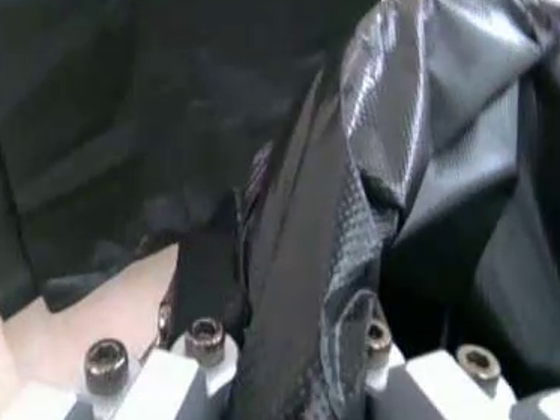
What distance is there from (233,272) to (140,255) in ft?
0.931

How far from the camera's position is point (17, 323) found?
374mm

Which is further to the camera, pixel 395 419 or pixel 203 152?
pixel 203 152

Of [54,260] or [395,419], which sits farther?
[54,260]

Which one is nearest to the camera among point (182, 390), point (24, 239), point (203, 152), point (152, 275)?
point (182, 390)

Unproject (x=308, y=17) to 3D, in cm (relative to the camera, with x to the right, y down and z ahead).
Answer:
(2.1, -11.2, 38.5)

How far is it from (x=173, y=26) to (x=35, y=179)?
4.65 inches

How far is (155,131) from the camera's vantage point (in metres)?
0.345

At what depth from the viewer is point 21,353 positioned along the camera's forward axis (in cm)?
38.7

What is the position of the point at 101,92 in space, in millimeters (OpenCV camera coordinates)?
(-116, -57, 306)

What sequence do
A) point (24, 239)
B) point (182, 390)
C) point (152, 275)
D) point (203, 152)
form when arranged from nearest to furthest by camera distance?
point (182, 390) → point (24, 239) → point (203, 152) → point (152, 275)

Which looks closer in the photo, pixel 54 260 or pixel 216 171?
pixel 54 260

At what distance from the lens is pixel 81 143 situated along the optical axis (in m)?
0.309

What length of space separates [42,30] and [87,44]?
2.8cm

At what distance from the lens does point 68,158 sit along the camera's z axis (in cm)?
30.5

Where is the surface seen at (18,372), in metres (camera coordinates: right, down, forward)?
(-0.225, 0.106, 0.393)

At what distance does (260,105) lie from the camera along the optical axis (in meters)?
0.392

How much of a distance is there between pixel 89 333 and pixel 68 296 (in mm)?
96

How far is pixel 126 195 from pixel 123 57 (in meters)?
0.080

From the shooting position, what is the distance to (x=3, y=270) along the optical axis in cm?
30.5

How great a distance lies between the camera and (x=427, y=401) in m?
0.079

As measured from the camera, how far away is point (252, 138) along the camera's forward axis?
0.399 m

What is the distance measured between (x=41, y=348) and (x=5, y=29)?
230 millimetres
